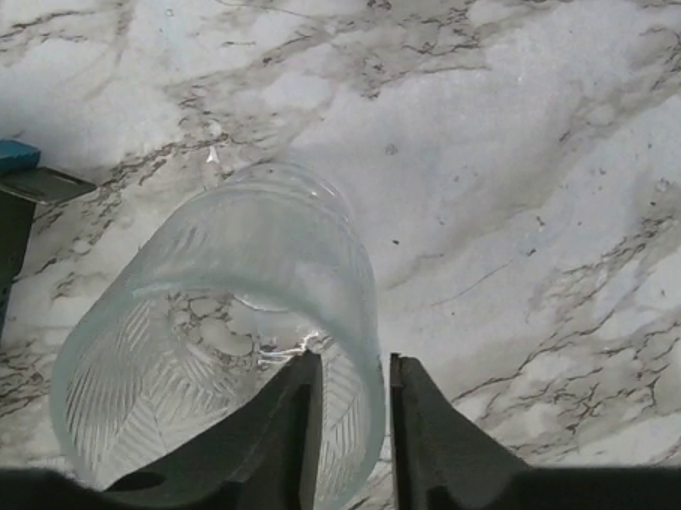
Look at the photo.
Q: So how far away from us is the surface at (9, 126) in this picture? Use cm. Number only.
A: 21
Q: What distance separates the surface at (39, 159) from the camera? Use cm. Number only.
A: 22
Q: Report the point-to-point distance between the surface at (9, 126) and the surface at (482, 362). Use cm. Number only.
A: 20
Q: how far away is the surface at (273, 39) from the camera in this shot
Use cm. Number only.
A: 21
